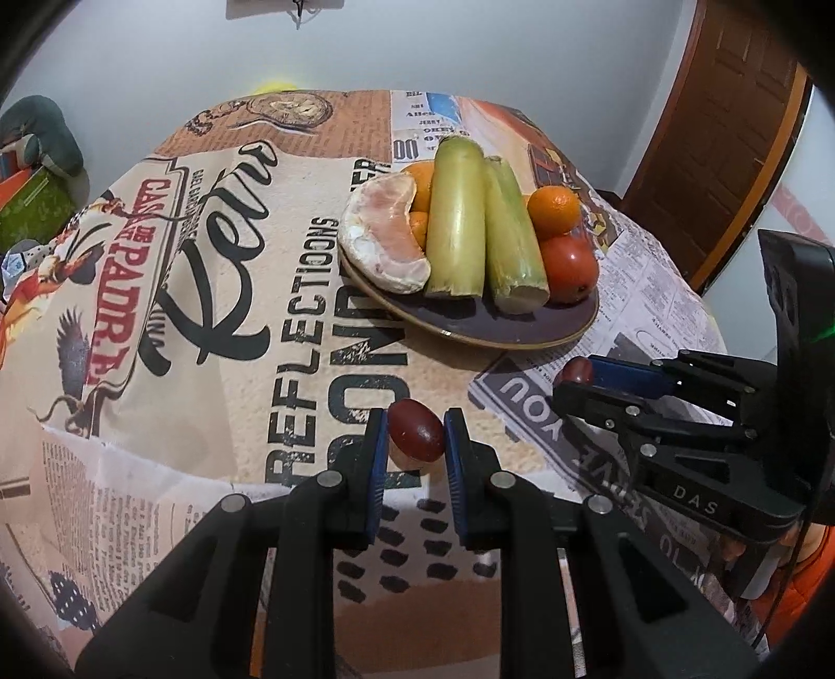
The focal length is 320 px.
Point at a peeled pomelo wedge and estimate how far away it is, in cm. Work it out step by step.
Location: (375, 236)
Edges: (339, 244), (411, 231)
Span in the image = sqrt((411 - 339)**2 + (244 - 231)**2) = 73 px
True span ~ 4.3 cm
Distance = focal length * true span / span in the image = 320 * 4.3 / 73 = 18.8 cm
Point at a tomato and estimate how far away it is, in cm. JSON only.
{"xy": [572, 269], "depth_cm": 18.6}
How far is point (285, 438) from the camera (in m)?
0.133
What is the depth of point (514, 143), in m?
0.377
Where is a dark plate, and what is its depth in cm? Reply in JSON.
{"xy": [470, 322], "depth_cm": 18.2}
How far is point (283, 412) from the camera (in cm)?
14.0
